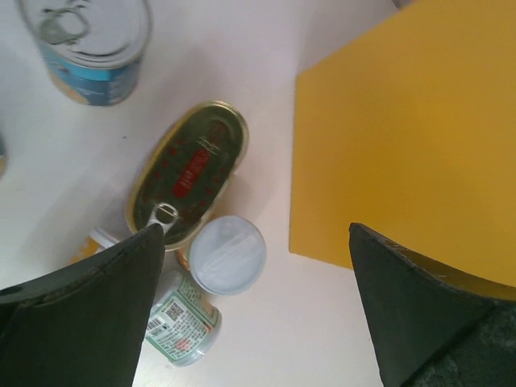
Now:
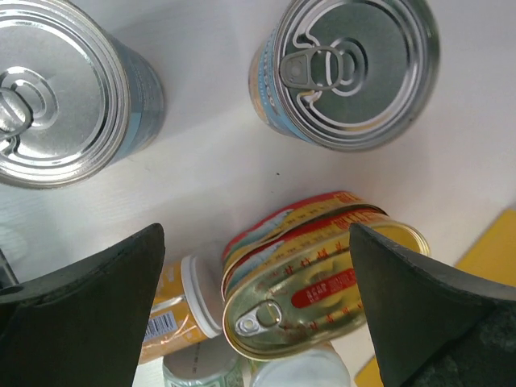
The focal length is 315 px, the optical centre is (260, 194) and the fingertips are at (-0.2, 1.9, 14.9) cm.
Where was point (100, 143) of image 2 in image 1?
out of view
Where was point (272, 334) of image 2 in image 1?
[178, 225]
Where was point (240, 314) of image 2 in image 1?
[145, 224]
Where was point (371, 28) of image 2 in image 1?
out of view
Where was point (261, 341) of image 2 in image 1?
[173, 235]
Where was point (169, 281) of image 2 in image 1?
[85, 247]
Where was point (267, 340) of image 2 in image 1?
[177, 232]
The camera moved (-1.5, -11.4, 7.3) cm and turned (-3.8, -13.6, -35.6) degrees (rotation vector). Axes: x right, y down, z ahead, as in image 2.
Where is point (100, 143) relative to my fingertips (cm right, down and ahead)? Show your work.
In image 1: out of view, so can't triangulate
Depth ≈ 14.7 cm
Right of the camera = (x − centre x) × depth / focal length = (100 − 260) × 14.7 / 315 = -7.5 cm
Down from the camera = (y − centre y) × depth / focal length = (143 − 194) × 14.7 / 315 = -2.4 cm
From the fingertips = (right, down, depth) − fingertips = (-7.5, -2.4, 14.7) − (-0.2, 1.9, 14.9) = (-7.3, -4.3, -0.2) cm
Is that point where the fingertips would close? no
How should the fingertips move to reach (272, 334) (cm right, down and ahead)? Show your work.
In image 1: (178, 225)
Lens distortion: small
With the camera's turn undone = (178, 225) rotated by (3.8, 13.6, 35.6) degrees = (254, 175)
Shift in y = 175 − 334 = -159 px
Pixels from centre = 175 − 194 = -19 px
Depth = (focal length × move down − pixels from centre × move ahead) / shift = (315 × (-11.4) − (-19) × 7.3) / (-159) = (-3591 − (-138.7)) / (-159) = -3452.3 / (-159) = 21.7 cm
Right of the camera = (x − centre x) × depth / focal length = (272 − 260) × 21.7 / 315 = 0.8 cm
Down from the camera = (y − centre y) × depth / focal length = (334 − 194) × 21.7 / 315 = 9.6 cm
From the fingertips = (right, down, depth) − fingertips = (0.8, 9.6, 21.7) − (-0.2, 1.9, 14.9) = (1.0, 7.7, 6.8) cm
Is that point where the fingertips would close? no
